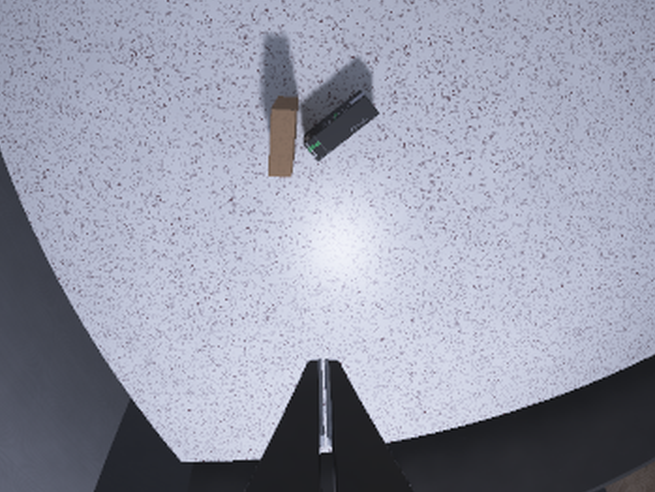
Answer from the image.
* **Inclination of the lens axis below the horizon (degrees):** 61
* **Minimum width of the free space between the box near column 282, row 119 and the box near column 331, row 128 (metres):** 0.006
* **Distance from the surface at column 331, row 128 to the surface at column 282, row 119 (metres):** 0.045
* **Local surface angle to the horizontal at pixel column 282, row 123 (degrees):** 0
